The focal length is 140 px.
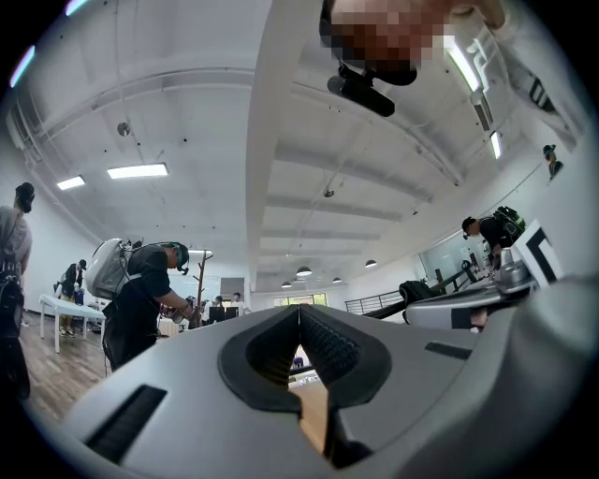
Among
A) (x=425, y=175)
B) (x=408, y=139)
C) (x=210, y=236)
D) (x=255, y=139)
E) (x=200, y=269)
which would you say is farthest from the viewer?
(x=210, y=236)

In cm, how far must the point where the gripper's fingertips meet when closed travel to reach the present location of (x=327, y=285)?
901.7

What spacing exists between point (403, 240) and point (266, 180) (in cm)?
677.8

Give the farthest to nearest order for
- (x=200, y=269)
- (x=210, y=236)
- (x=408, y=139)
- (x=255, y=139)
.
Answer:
1. (x=210, y=236)
2. (x=408, y=139)
3. (x=200, y=269)
4. (x=255, y=139)

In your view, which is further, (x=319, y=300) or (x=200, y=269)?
(x=319, y=300)

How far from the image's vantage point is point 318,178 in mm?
3261

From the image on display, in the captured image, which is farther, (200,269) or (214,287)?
(214,287)

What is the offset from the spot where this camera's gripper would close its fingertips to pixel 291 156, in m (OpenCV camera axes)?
(-0.154, -1.607, 2.376)

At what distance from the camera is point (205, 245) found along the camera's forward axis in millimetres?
5410

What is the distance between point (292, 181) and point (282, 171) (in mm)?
398

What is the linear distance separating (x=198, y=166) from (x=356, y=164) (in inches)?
135.16

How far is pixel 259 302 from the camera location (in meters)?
7.405

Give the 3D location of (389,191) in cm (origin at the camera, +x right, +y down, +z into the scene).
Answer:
(282.2, -145.0, 385.4)

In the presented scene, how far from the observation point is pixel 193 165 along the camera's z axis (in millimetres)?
2342

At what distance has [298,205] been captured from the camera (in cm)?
395.6

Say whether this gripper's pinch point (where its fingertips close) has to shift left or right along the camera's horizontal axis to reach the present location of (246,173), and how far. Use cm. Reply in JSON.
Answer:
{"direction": "left", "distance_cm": 44.1}

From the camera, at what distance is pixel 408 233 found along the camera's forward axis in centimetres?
545.1

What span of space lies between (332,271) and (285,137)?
809.7cm

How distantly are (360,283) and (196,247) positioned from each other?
8.640 metres

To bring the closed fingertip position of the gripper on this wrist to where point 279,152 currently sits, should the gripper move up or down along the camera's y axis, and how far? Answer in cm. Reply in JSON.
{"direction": "up", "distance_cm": 166.7}

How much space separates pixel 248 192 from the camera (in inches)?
49.51

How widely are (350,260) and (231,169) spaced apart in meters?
7.567

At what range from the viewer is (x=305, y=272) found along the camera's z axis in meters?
4.766

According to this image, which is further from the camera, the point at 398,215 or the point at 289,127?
the point at 398,215

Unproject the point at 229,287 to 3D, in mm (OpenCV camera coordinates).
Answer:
(-2841, 2052, 5282)

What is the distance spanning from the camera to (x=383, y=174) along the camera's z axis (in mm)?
3202

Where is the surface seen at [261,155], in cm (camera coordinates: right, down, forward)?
(-28.1, -61.6, 95.5)
